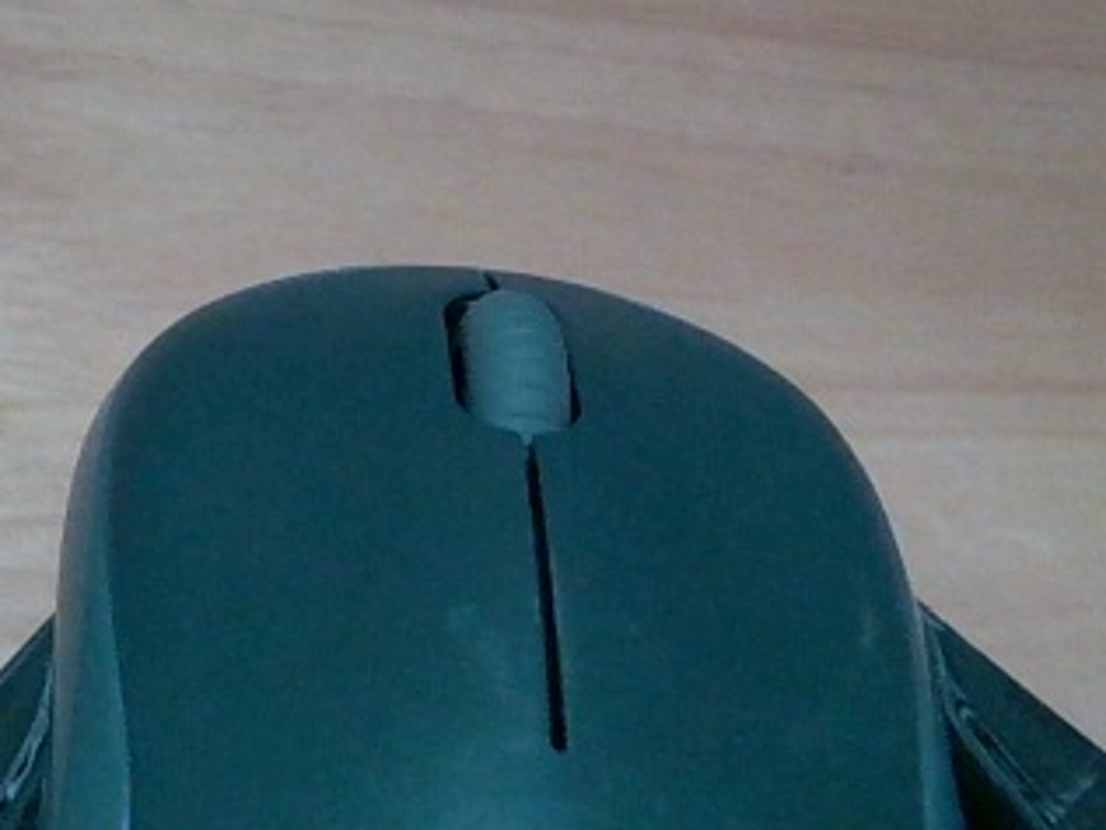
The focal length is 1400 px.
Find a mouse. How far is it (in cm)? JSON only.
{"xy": [498, 821], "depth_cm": 7.2}
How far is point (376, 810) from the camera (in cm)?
7.2
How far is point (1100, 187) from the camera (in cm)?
20.3
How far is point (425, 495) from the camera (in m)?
0.09
